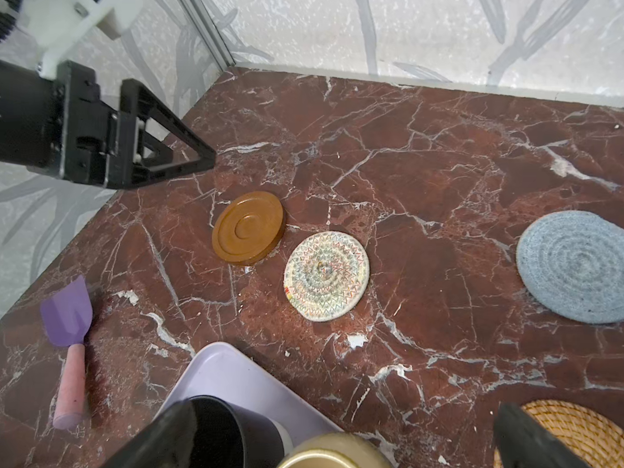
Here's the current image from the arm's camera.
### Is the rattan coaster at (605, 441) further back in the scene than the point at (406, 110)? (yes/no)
No

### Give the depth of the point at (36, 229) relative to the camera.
0.597 metres

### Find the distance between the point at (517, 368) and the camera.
0.246 metres

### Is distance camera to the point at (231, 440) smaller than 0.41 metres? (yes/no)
Yes

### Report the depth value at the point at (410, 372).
0.277 metres

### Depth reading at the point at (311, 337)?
0.330 metres

